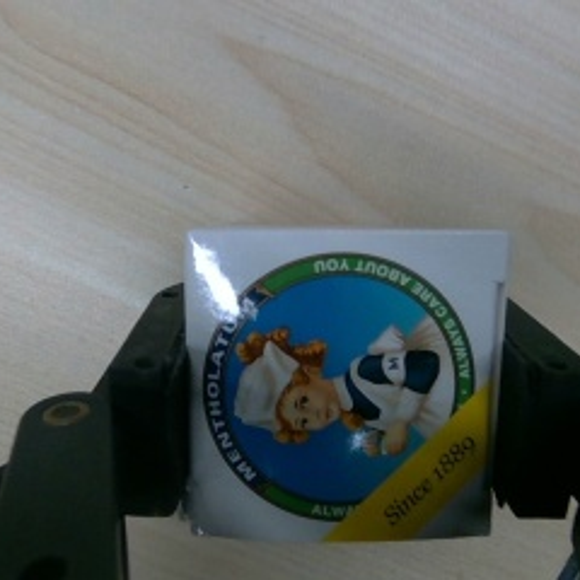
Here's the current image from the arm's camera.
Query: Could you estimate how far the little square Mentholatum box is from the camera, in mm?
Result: 76
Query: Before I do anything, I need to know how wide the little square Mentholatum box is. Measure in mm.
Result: 45
